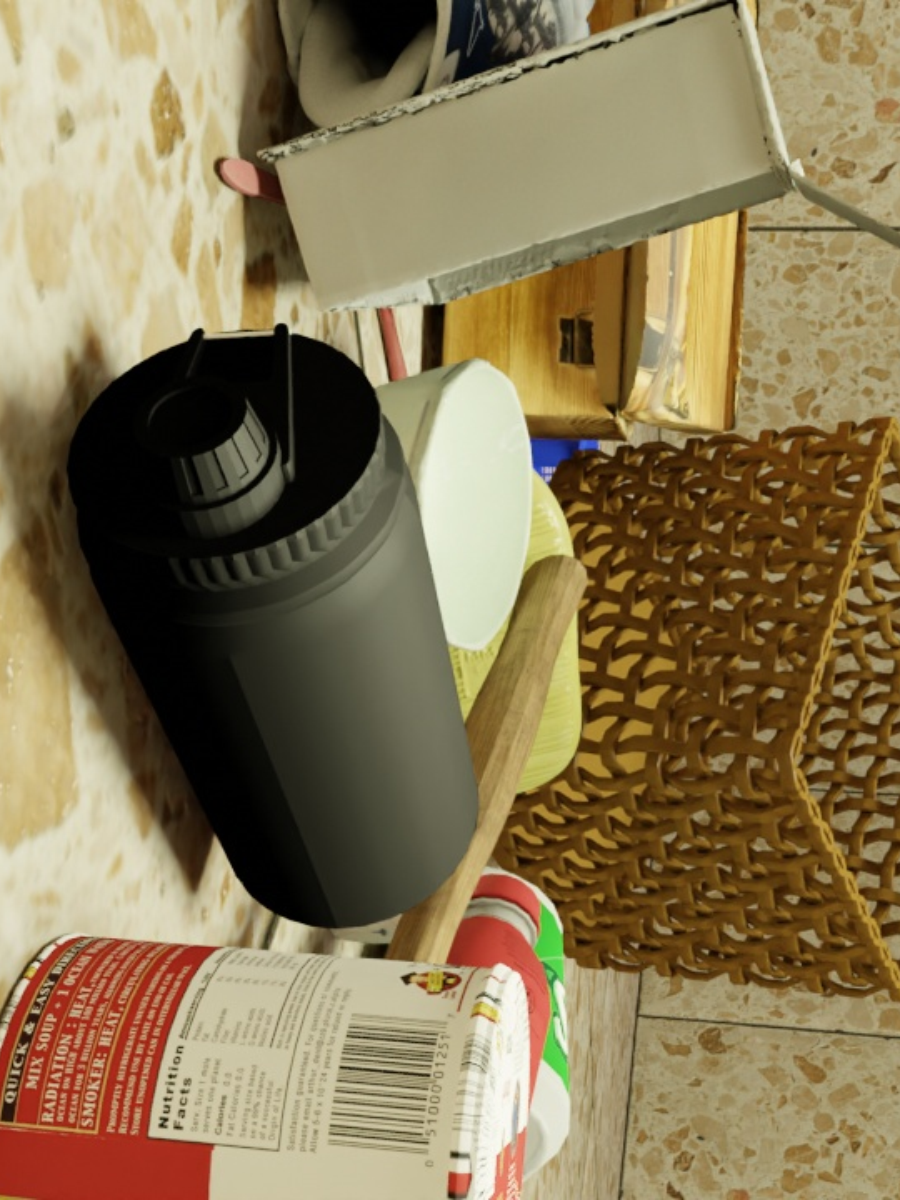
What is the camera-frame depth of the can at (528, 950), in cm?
71.5
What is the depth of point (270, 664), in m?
0.39
